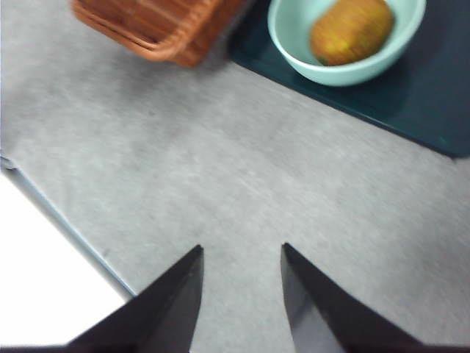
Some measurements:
- How would the fingertips need to move, in cm along the camera axes x right, y down, z forward, to reach the small orange-brown fruit? Give x, y, z.
= [9.3, -15.2, 15.1]
